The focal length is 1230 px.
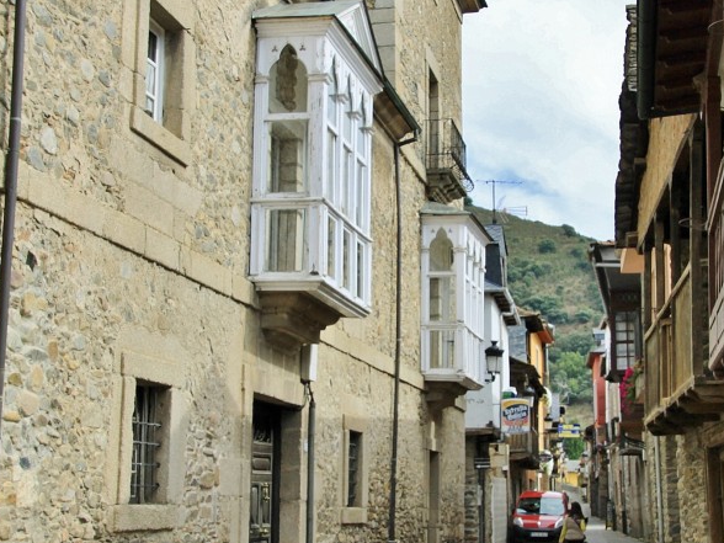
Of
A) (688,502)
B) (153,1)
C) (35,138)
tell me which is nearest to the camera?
(35,138)

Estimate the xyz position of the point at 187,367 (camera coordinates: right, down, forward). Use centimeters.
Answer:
(-150, 83, 1065)

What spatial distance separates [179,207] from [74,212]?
6.14 feet

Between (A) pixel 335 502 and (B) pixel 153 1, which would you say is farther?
(A) pixel 335 502

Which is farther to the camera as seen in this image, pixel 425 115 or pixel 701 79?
pixel 425 115

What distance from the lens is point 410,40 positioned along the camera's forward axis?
19908 mm

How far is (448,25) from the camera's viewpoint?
23.5 meters

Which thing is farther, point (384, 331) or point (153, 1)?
point (384, 331)

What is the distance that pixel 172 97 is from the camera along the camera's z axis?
35.2 feet

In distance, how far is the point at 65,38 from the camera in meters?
8.73

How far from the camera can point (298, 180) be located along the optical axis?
1346cm

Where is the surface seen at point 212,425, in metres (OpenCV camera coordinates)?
(-1.35, 1.39, 11.17)

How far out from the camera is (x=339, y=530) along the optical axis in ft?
49.5

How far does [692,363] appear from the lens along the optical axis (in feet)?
31.4

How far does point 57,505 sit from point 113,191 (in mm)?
2414

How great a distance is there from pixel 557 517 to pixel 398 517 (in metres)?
17.7

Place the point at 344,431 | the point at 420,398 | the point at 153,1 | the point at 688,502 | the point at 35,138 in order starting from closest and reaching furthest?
the point at 35,138
the point at 153,1
the point at 688,502
the point at 344,431
the point at 420,398

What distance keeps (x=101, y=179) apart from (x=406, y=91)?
1093 centimetres

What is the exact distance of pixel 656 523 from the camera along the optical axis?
19.4 metres

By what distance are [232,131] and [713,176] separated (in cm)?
512

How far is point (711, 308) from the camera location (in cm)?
826

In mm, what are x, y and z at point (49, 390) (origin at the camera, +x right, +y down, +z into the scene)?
(-2102, 805, 8392)

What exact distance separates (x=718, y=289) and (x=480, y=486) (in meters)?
21.8
